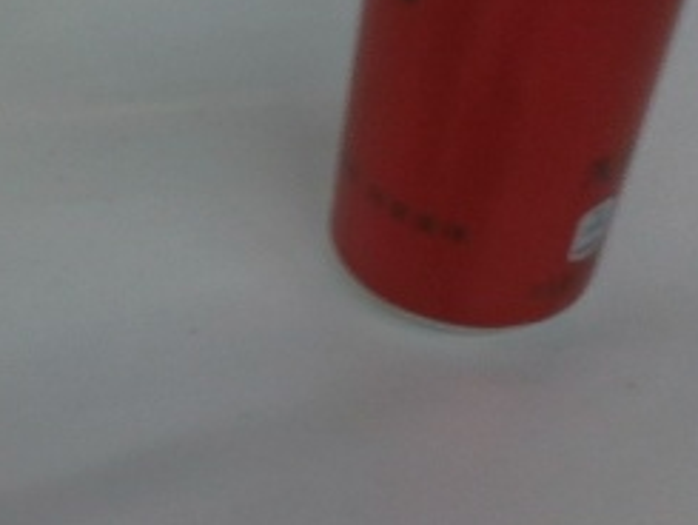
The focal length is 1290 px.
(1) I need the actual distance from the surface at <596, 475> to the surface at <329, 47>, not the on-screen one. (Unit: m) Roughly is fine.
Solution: 0.14 meters
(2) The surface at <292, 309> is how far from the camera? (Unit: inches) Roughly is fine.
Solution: 11 inches
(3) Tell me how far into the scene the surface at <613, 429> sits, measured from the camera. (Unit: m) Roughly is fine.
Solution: 0.25 meters
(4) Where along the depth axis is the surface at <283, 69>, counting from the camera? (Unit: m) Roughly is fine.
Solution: 0.33 meters
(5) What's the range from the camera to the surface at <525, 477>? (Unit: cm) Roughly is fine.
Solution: 24 centimeters
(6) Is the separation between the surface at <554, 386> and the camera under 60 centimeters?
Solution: Yes
